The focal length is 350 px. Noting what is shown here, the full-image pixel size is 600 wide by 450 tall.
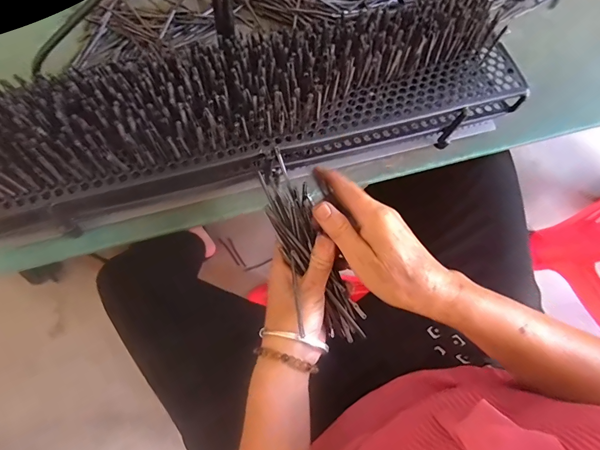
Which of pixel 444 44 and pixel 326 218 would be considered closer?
pixel 326 218

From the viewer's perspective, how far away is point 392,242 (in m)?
0.27

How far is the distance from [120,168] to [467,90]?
14.44 inches

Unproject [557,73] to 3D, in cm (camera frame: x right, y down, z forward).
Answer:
(36.4, -21.8, 51.2)

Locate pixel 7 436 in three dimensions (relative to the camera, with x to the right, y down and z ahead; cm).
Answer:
(-73.1, 52.5, 85.7)

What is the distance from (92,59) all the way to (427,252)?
1.582 ft

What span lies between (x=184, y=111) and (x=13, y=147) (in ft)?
0.50

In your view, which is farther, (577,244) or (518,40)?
(577,244)

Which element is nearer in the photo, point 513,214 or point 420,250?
point 420,250

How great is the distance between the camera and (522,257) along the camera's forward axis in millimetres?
488

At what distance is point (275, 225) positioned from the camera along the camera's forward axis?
32.1 centimetres

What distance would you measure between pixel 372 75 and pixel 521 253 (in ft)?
1.02

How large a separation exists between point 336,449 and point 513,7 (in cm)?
64.9

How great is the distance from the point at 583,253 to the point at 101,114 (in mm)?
1090

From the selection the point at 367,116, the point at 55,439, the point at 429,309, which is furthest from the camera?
the point at 55,439

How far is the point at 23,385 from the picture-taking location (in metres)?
0.94

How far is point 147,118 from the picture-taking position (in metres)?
0.31

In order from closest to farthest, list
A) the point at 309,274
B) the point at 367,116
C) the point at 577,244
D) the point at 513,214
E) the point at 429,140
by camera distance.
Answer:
the point at 309,274 → the point at 367,116 → the point at 429,140 → the point at 513,214 → the point at 577,244

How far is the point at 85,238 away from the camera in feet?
1.25

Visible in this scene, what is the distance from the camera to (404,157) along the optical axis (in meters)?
0.45

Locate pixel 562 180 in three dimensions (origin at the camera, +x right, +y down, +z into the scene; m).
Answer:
(0.844, -0.153, 1.195)

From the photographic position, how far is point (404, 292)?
275mm

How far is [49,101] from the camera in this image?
11.87 inches
